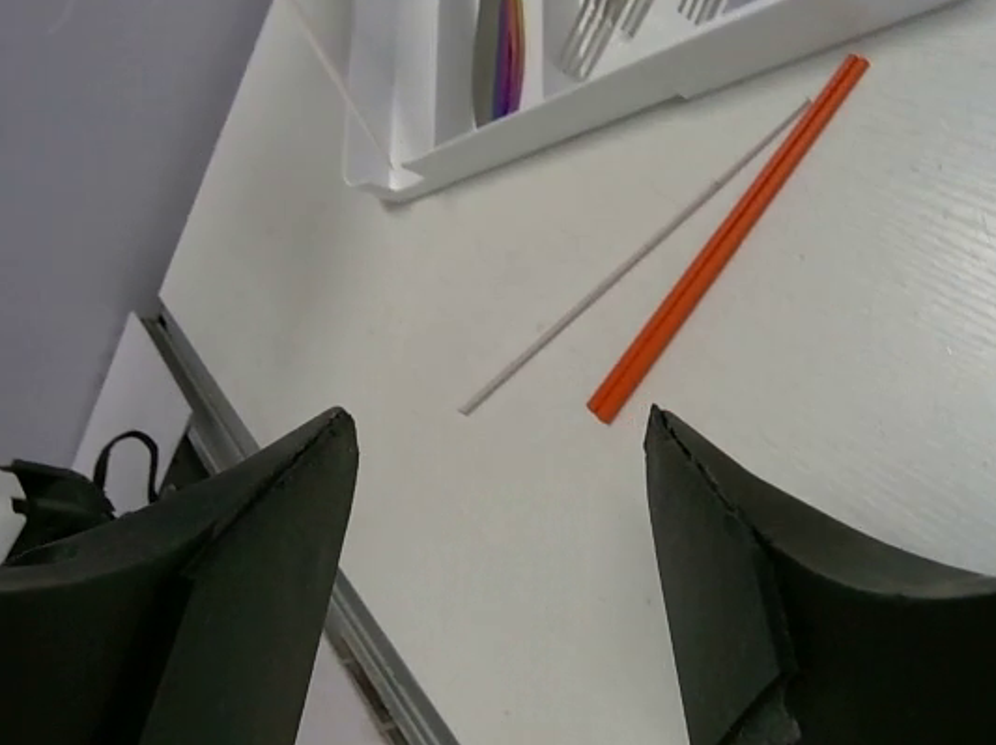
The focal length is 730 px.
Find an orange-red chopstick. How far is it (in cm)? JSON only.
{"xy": [727, 238], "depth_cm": 31.7}
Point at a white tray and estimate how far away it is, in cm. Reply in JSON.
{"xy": [681, 64], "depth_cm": 31.6}
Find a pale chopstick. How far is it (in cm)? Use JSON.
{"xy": [630, 264], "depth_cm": 34.9}
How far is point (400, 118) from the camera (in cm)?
49.0
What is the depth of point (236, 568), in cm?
8.9
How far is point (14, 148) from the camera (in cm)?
60.8
